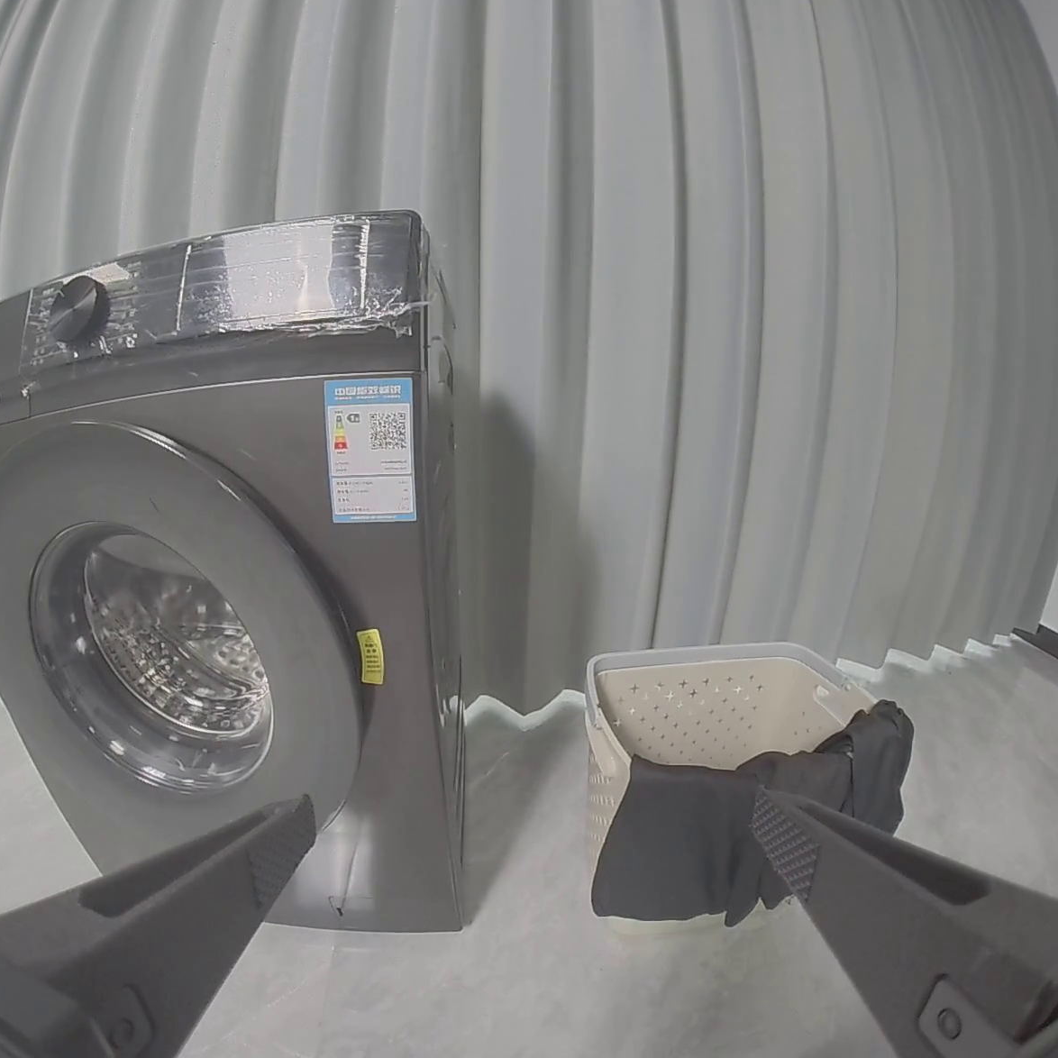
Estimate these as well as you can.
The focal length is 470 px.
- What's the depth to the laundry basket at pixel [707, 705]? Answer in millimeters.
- 709 millimeters
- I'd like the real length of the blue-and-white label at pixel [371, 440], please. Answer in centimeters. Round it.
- 11 centimeters
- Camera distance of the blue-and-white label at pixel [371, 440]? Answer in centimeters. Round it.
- 34 centimeters
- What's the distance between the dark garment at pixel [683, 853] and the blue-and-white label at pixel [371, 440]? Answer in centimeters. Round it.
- 51 centimeters
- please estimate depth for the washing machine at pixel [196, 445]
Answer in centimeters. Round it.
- 32 centimeters
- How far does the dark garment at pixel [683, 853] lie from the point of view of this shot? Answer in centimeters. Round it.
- 44 centimeters
